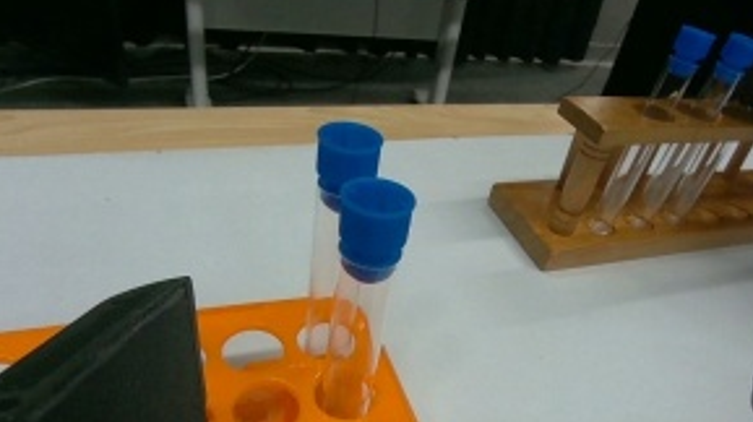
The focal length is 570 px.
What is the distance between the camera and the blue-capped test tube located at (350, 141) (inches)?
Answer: 6 inches.
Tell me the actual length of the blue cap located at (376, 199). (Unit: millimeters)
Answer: Maybe 22 millimeters.
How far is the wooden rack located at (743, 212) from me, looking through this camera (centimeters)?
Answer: The camera is 38 centimeters from the wooden rack located at (743, 212).
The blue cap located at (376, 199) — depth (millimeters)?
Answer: Approximately 125 millimeters.
